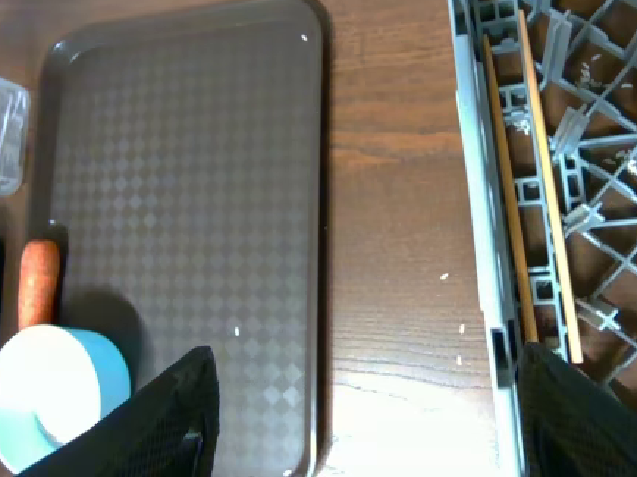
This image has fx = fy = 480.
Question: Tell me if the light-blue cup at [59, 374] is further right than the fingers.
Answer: no

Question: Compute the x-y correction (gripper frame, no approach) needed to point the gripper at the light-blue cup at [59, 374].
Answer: Move the gripper 28 centimetres left and 23 centimetres down.

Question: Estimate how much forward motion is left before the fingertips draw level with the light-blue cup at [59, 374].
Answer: Around 24 centimetres forward.

